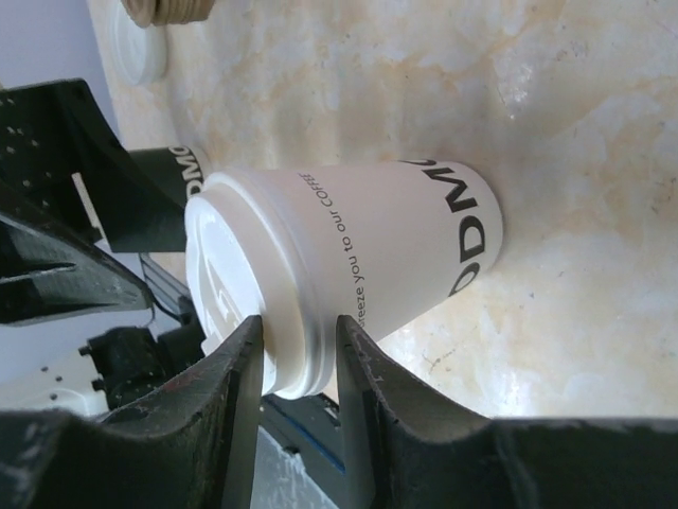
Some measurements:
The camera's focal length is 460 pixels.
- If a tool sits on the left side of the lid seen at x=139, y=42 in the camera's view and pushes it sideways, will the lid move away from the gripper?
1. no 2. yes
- 1
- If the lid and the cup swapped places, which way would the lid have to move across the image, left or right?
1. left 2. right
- 2
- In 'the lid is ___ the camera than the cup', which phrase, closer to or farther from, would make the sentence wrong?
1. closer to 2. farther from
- 1
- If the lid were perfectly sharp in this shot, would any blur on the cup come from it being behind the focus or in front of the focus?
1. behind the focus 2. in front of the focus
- 2
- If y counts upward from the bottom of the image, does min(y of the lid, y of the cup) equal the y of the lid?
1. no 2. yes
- 1
